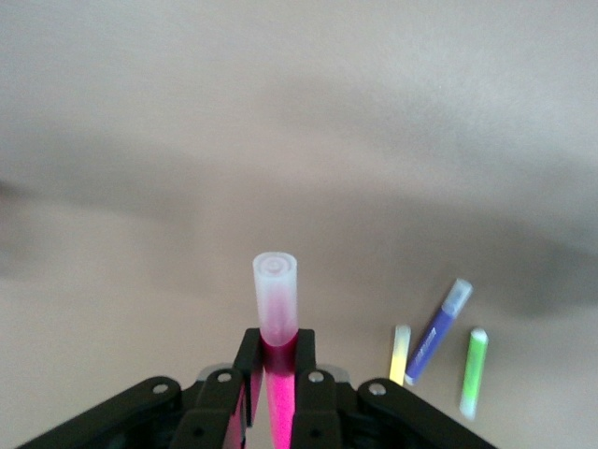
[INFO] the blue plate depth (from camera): not in this picture
